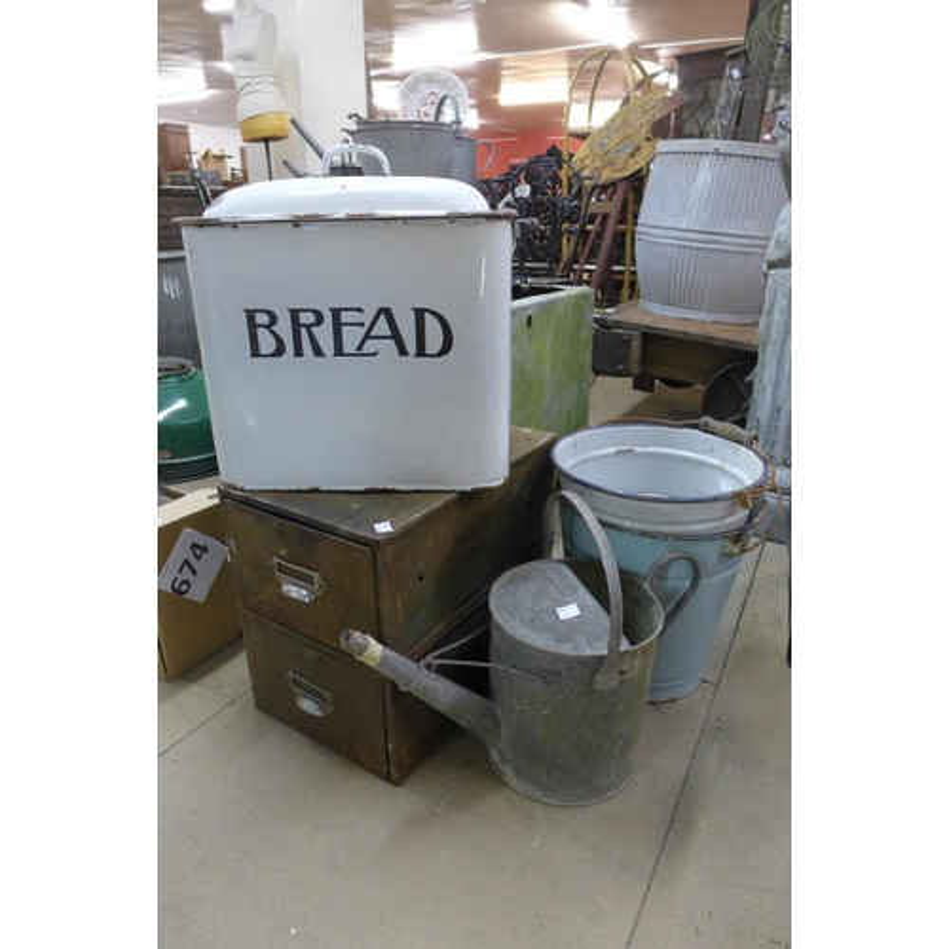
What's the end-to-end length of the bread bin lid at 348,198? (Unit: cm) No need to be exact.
32 cm
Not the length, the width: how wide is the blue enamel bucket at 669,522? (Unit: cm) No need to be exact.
30 cm
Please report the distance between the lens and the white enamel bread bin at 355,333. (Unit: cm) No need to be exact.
102 cm
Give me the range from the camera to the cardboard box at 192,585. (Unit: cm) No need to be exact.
132 cm
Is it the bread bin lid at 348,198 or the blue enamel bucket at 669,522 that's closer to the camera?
the bread bin lid
